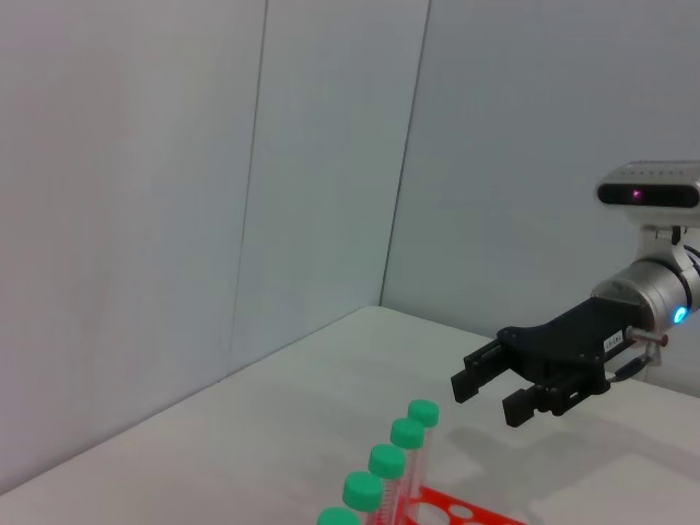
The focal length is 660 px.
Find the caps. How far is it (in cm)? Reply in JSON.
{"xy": [407, 435], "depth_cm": 41.3}
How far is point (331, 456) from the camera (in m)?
0.592
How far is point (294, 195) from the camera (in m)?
0.752
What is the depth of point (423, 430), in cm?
42.4
